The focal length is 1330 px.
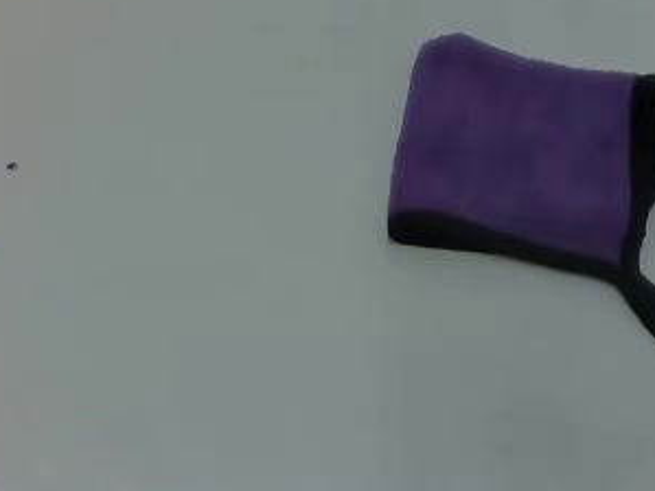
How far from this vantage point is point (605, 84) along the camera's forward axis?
609 mm

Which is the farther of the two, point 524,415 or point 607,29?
point 607,29

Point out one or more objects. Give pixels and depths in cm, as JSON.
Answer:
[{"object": "rag", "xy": [520, 154], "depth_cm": 58.9}]

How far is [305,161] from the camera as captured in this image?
0.60m

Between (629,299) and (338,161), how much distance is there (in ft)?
0.47

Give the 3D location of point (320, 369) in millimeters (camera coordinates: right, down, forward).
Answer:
(-3, 50, 539)

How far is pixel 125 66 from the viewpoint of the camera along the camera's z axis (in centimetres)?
63.3

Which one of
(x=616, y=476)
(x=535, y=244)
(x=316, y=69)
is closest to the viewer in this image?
(x=616, y=476)

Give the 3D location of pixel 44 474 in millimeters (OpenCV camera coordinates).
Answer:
(-108, 88, 508)

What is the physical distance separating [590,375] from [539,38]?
0.623 feet

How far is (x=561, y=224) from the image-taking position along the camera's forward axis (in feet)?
1.88

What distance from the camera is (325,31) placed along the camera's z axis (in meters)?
0.65

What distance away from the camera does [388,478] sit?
0.51m

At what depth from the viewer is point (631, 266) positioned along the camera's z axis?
22.47 inches

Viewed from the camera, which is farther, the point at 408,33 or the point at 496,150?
the point at 408,33

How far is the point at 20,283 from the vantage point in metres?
0.56

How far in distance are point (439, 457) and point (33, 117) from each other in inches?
9.69

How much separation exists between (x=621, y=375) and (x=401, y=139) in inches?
5.66
